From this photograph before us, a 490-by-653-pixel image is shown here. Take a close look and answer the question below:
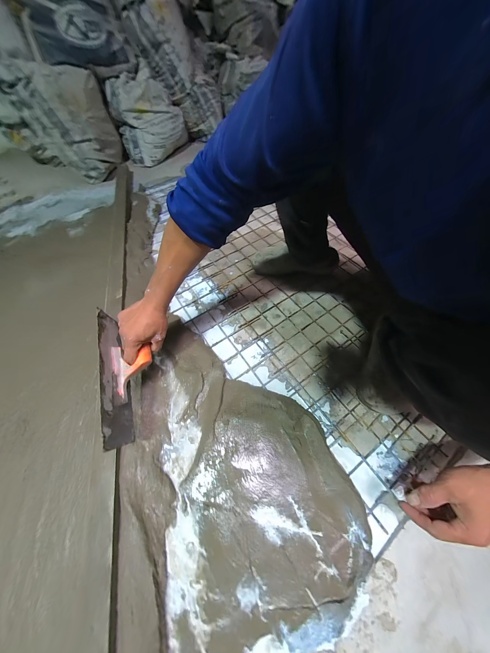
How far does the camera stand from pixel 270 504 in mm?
391

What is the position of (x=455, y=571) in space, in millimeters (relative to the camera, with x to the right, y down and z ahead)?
(346, 402, 348)

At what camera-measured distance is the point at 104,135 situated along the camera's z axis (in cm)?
103.9

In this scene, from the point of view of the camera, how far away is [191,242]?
0.324m

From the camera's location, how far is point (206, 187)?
27.1 cm

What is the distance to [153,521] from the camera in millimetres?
372

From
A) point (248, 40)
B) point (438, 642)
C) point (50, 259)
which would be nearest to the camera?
point (438, 642)

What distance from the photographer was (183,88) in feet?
3.631

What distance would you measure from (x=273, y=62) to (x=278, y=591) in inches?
26.05

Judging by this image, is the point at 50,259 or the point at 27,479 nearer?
the point at 27,479

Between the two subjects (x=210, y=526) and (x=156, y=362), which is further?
(x=156, y=362)

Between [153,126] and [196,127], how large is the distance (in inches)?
11.35

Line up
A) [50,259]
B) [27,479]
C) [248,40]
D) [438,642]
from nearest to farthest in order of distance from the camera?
1. [438,642]
2. [27,479]
3. [50,259]
4. [248,40]

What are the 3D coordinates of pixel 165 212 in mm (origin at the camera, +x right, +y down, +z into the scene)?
(-354, -508, 940)

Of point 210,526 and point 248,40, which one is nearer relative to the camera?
point 210,526

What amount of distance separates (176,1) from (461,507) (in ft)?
6.970

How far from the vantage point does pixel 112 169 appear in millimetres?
1078

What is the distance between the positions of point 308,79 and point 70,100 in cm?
134.2

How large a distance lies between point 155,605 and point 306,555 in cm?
24.5

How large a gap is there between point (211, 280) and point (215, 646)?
742mm

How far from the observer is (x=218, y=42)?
3.797 feet

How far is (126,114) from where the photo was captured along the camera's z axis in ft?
3.405

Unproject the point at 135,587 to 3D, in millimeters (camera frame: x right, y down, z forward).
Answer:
(-168, 400, 325)
